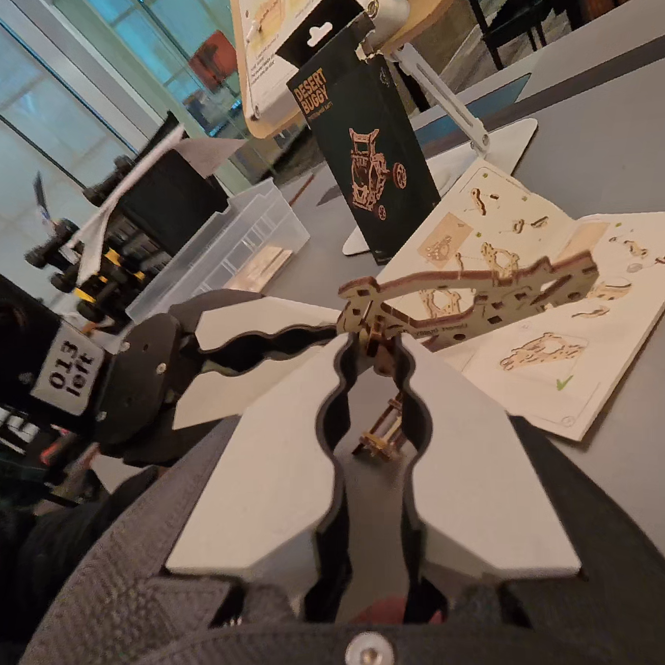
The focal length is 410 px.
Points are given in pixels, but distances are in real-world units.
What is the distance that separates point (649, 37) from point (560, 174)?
19.5cm

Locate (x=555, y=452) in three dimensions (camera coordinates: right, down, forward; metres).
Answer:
(0.046, 0.025, 0.078)

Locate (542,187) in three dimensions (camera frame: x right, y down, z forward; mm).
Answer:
(184, -123, 352)

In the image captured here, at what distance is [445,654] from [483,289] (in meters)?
0.103

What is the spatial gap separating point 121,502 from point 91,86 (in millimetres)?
5745

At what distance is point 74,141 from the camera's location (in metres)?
4.861

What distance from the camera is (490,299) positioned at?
131 mm

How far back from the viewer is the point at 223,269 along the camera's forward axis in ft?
2.065

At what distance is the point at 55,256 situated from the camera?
1326 mm

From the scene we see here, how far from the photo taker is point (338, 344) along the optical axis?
4.81 inches

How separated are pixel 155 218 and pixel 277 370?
74.9 centimetres

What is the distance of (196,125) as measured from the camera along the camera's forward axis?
5.189 m

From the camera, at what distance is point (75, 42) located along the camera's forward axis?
15.083ft

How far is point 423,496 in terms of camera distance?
7.1 centimetres

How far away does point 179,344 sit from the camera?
217 mm

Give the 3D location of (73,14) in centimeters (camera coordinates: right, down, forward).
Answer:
(-246.1, -303.5, 467.9)
